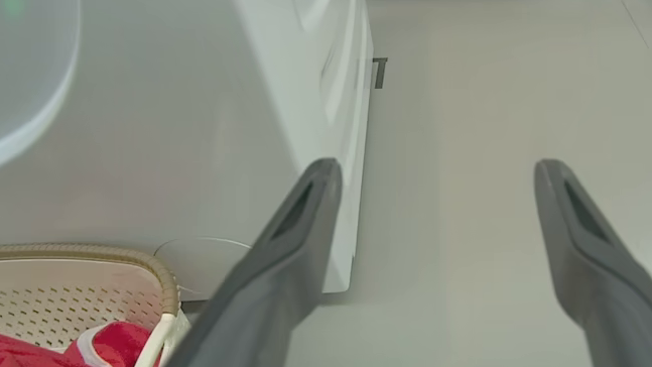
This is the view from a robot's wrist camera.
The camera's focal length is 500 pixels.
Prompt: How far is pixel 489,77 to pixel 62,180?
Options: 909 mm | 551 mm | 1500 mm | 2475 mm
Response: 551 mm

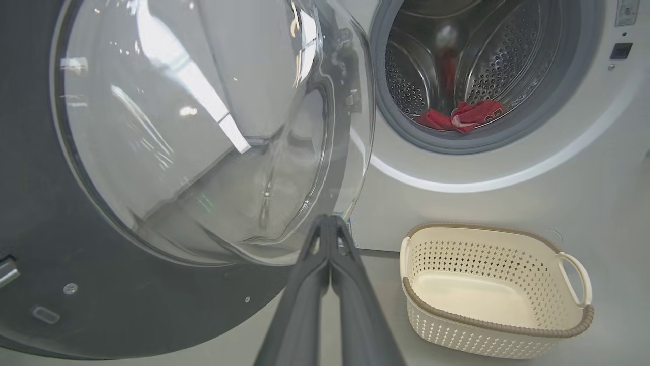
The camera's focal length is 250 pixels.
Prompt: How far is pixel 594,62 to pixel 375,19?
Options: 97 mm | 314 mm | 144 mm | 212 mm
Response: 314 mm

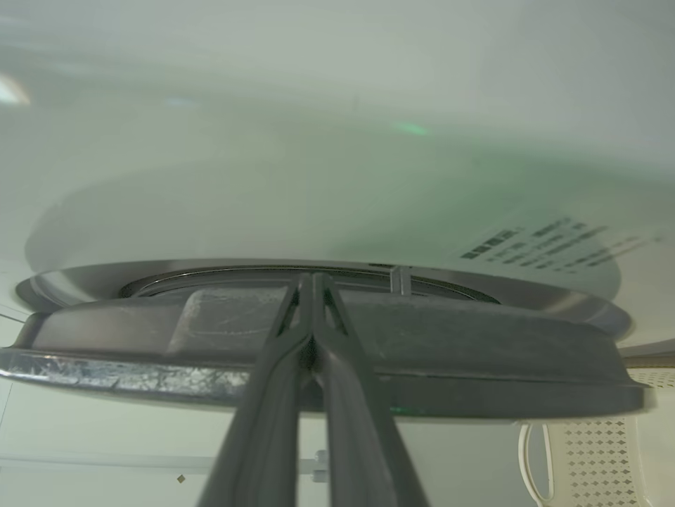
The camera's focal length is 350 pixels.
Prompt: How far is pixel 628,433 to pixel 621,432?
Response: 9 mm

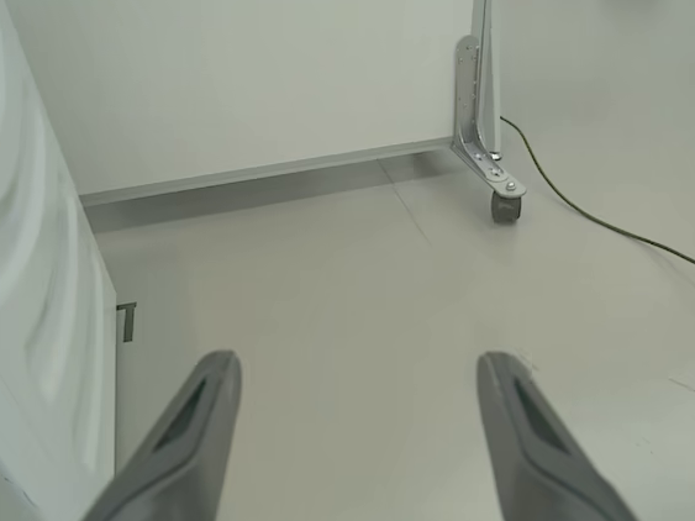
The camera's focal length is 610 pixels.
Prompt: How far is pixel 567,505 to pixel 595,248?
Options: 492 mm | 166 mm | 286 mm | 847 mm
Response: 847 mm

